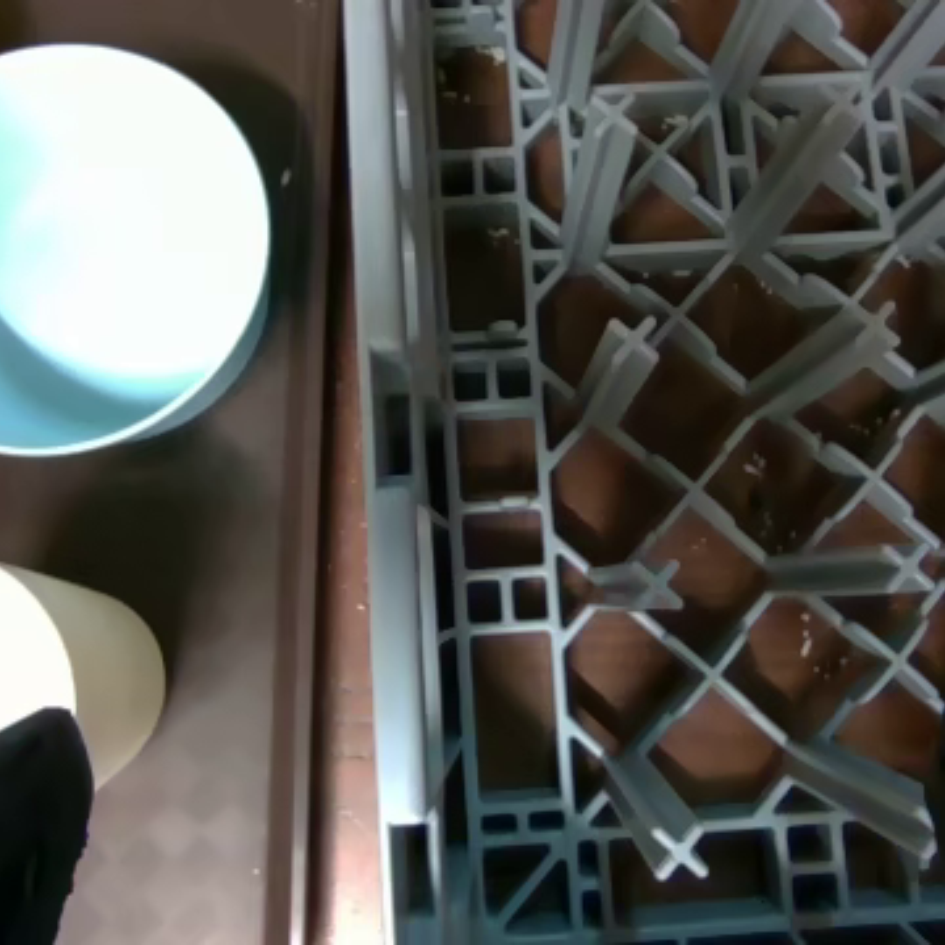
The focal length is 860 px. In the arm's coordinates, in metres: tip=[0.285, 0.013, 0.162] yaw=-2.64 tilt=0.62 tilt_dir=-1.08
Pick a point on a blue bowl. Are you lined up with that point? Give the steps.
Blue bowl: pixel (59, 224)
Going straight down, the gripper lands at: (491, 687)
Error right in the picture ≈ -0.139 m
Error up in the picture ≈ 0.144 m
Picture right, in the arm's axes = (cos(yaw), sin(yaw)) = (cos(-2.64), sin(-2.64)) = (-0.877, -0.481)
Picture up, in the arm's axes = (-sin(yaw), cos(yaw)) = (0.481, -0.877)
Move = error right · picture right + error up · picture up = -0.139 · (-0.877, -0.481) + 0.144 · (0.481, -0.877) = (0.191, -0.059) m
Goal = tip + move = (0.285, 0.013) + (0.191, -0.059) = (0.476, -0.046) m
Distance to move = √(0.191² + (-0.059)²) = 0.200 m
Lined up (within 0.02 m)? 0.200 ≥ 0.02, so no
